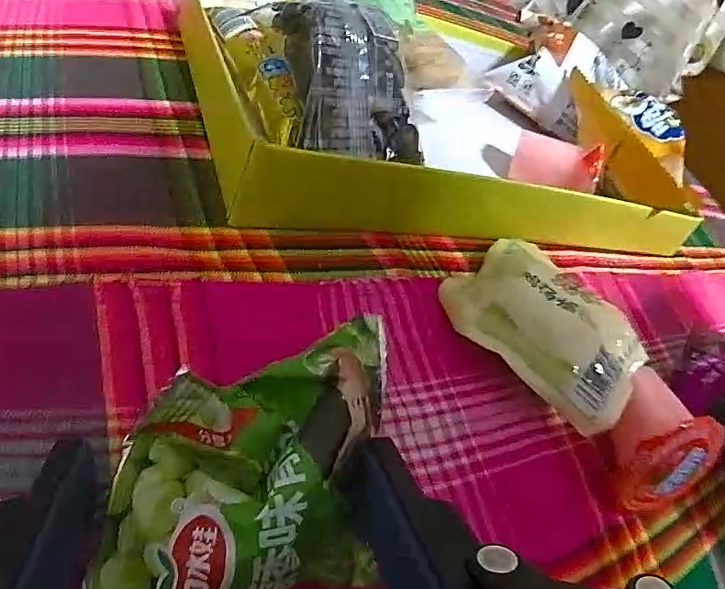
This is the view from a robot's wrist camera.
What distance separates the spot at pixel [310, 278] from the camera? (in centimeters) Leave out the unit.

17.7

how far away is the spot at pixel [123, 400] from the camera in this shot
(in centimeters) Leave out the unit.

12.7

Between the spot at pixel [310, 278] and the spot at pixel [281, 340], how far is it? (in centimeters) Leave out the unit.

2.7

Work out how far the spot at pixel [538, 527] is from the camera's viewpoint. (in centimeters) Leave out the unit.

15.5

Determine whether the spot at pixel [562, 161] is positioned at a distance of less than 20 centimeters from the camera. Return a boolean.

false

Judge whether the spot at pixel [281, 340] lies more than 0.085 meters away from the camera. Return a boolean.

true

